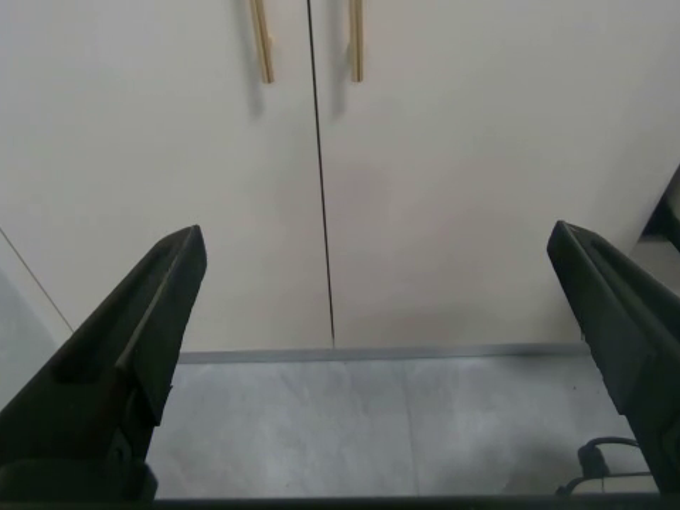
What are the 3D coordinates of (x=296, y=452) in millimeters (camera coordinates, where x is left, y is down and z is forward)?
(68, 309, 720)

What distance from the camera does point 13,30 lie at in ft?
1.286

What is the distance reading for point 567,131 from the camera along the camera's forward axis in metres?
0.480

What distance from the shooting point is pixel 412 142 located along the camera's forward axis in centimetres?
48.2

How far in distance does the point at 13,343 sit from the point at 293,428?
416 mm

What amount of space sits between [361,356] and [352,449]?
6.54 inches

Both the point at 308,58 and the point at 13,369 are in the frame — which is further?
the point at 13,369

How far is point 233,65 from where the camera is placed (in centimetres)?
42.0

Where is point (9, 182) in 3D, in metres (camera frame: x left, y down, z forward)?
(0.352, -0.078, 0.492)

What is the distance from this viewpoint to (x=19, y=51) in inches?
15.90

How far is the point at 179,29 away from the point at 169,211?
0.205m

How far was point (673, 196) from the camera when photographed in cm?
54.8

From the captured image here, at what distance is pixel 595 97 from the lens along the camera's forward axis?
17.90 inches

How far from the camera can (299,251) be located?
0.584 meters

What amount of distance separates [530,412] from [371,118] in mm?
571

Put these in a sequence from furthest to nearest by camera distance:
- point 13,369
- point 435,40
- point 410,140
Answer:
point 13,369 > point 410,140 > point 435,40

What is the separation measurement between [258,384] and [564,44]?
66.6 cm

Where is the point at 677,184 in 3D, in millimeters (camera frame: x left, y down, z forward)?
(-402, -84, 542)

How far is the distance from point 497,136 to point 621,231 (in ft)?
0.774

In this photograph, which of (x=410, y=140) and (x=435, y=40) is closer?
(x=435, y=40)

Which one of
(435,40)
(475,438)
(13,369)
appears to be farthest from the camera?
(475,438)

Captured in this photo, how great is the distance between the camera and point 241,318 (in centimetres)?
66.9

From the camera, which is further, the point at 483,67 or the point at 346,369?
the point at 346,369
